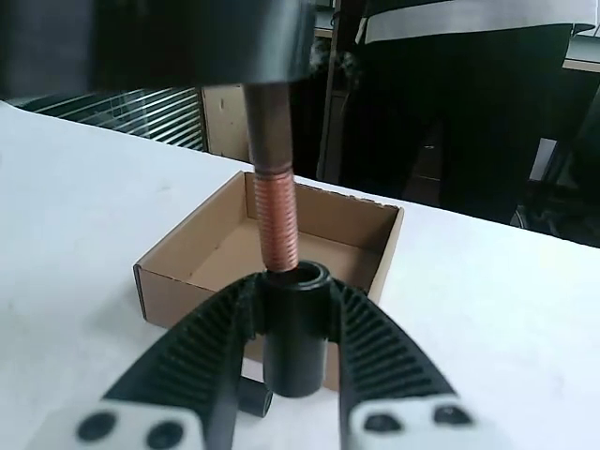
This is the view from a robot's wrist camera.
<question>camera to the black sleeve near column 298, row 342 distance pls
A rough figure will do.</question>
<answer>I'd say 13 cm.</answer>
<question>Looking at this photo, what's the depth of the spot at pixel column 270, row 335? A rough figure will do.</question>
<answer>13 cm or so.</answer>
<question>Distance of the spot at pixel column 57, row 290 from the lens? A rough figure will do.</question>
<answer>The depth is 32 cm.</answer>
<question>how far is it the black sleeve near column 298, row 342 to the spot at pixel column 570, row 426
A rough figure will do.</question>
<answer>Just about 22 cm.</answer>
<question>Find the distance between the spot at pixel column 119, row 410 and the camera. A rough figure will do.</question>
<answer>Maybe 8 cm.</answer>
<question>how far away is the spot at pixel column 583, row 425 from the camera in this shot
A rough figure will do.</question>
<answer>It's roughly 26 cm from the lens.</answer>
